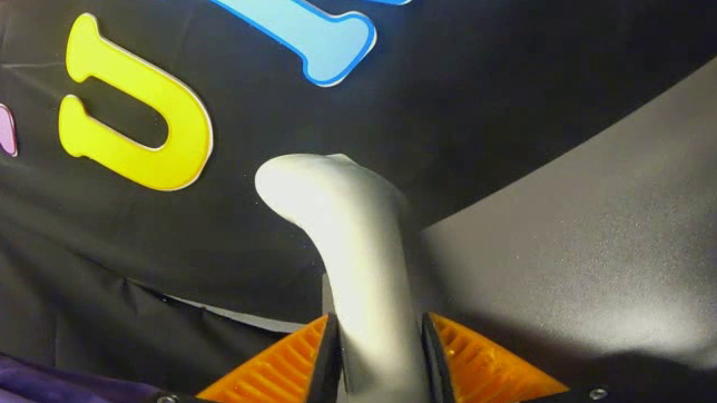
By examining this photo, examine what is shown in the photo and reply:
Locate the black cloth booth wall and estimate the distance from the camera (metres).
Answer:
[568, 30], 0.282 metres

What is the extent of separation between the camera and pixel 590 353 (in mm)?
111

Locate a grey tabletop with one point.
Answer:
(711, 218)

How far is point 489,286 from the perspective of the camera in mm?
164

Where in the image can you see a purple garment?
(35,391)

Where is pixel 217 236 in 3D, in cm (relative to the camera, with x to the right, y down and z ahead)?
(-26.8, 8.1, 66.0)

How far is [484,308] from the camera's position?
0.162m

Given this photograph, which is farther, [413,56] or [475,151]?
[475,151]

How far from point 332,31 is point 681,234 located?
361mm

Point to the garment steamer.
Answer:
[367,275]

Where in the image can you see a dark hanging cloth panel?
[22,275]

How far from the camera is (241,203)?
1.938 feet

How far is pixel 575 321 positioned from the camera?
0.123 metres

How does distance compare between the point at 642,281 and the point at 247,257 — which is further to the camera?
the point at 247,257

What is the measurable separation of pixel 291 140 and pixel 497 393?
1.473 feet

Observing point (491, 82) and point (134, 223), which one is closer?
point (491, 82)

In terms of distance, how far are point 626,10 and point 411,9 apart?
22.7 cm

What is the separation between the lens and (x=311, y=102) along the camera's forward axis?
16.94 inches

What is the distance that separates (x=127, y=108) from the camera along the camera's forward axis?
0.457m

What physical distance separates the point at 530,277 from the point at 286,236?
532mm

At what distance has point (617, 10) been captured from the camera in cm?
24.6

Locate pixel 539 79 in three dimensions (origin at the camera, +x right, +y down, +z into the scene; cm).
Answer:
(19.7, -14.8, 34.1)
